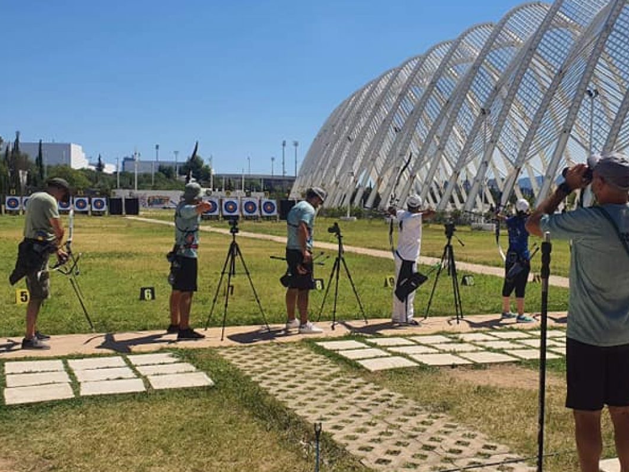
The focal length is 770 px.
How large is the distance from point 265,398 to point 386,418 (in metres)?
1.09

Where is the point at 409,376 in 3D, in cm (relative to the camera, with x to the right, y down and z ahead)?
(92, 136, 742)

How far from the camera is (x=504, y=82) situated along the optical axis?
53832 millimetres

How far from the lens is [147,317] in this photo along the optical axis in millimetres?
10999

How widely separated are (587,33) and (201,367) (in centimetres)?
4570

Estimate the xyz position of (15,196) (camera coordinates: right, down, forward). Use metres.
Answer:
(-30.56, -4.01, 80.35)

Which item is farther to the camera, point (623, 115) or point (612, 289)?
point (623, 115)

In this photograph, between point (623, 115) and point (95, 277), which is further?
point (623, 115)

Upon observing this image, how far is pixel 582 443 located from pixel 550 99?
151 ft

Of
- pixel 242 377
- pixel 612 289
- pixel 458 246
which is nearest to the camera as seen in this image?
pixel 612 289

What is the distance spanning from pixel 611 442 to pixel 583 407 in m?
1.49

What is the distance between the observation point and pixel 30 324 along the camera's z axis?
8693 mm

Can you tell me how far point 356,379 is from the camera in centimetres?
722

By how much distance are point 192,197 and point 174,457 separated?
5.05m

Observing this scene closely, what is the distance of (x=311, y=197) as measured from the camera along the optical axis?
32.6 feet

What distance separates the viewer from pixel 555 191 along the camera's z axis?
4.14 metres

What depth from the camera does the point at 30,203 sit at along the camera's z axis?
8981 millimetres

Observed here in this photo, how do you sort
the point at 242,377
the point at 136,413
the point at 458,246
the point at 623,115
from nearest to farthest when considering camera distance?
the point at 136,413
the point at 242,377
the point at 458,246
the point at 623,115

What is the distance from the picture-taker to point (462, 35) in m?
63.8

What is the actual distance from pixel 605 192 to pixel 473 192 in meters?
46.5

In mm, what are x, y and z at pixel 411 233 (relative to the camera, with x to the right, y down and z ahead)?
(1370, -37, 10755)

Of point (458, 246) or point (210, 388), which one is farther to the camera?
point (458, 246)

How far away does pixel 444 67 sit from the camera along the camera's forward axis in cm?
6352
